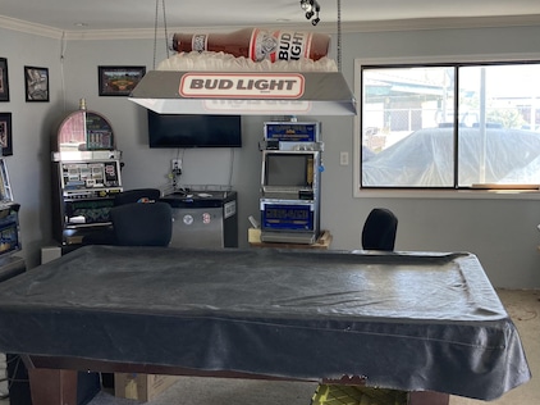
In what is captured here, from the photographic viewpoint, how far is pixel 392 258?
3.84 m

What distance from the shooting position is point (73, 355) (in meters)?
2.97

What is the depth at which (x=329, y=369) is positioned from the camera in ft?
9.12

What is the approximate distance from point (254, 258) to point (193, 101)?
1029 millimetres

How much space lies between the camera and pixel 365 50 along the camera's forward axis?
6061mm

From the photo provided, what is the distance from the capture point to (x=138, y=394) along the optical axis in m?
3.85

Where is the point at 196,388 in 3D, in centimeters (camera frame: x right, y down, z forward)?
(-44, 112, 403)

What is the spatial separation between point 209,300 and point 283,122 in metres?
3.06

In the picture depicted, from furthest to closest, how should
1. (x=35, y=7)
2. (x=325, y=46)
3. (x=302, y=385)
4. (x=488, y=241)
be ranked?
(x=488, y=241)
(x=35, y=7)
(x=302, y=385)
(x=325, y=46)

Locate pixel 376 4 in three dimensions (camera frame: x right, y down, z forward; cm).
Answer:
(81, -150, 503)

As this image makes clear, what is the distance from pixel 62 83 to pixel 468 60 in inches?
152

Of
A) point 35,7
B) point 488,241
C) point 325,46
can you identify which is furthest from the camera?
point 488,241

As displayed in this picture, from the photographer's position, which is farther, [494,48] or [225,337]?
[494,48]

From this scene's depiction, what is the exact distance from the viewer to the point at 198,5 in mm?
5014

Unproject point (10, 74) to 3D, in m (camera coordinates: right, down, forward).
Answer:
(-2.23, -1.10, 5.75)

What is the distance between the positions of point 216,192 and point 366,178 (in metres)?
1.42

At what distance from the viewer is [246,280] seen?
348 centimetres

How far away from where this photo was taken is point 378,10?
5.34 metres

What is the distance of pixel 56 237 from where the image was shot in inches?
245

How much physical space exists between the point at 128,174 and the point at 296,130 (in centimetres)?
182

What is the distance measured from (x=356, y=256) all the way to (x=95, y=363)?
1.60 metres

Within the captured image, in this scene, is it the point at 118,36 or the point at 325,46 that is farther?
the point at 118,36

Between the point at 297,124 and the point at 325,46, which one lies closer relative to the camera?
the point at 325,46
